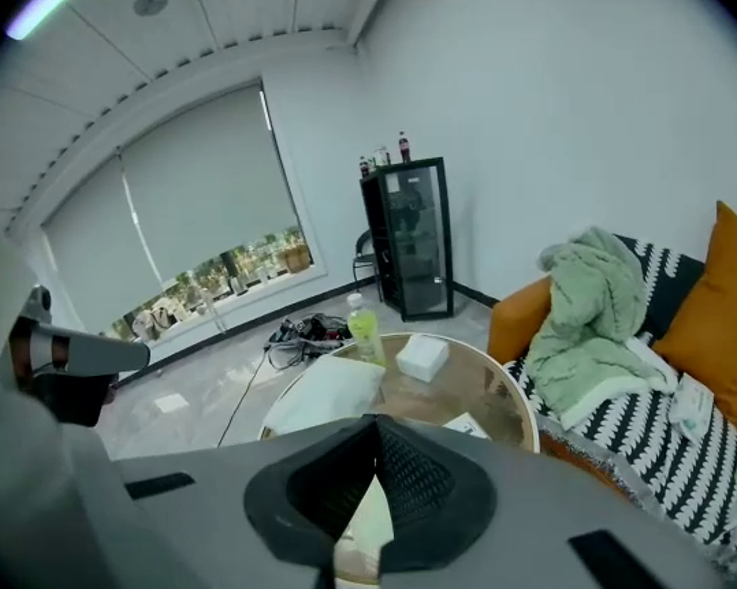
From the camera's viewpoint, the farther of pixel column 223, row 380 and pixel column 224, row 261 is pixel column 224, row 261.
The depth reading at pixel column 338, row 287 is 233 cm.
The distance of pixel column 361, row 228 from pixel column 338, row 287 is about 70 cm.
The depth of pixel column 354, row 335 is 45 cm.
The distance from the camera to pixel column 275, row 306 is 219 cm.
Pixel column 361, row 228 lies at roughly 221 cm from the camera.
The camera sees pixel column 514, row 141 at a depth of 80 cm.
